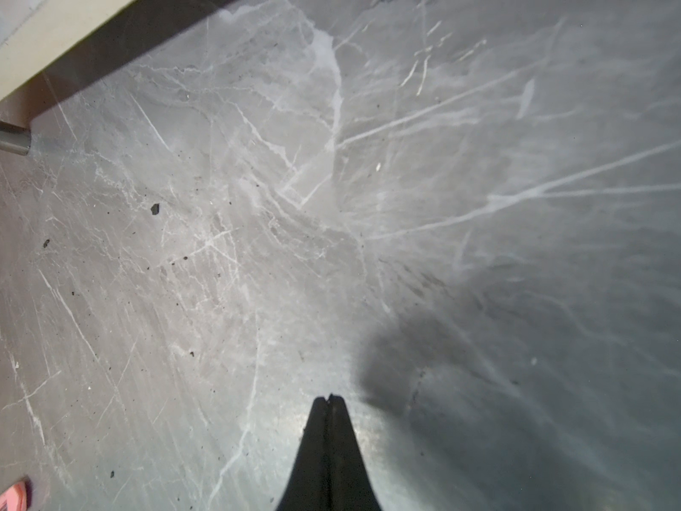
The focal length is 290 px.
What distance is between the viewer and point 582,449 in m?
0.083

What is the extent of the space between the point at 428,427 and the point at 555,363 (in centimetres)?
4.3

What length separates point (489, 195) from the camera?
94 millimetres

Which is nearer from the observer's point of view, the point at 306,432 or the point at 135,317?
the point at 306,432

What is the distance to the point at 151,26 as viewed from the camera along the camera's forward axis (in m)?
0.180

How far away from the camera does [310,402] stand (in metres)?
0.120

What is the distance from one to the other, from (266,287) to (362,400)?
61 millimetres

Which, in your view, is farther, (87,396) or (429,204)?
(87,396)

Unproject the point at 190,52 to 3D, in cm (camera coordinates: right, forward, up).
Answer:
(-8.9, 16.2, 11.2)

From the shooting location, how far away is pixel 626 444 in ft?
0.259

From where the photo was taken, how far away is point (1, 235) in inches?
11.40

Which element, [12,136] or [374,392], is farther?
[12,136]

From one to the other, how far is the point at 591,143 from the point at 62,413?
0.343 metres

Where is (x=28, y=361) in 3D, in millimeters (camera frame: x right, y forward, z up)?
(-277, 244, -88)

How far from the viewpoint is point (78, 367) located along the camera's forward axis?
0.205 metres

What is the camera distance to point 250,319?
0.444 ft

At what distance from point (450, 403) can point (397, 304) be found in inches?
1.33
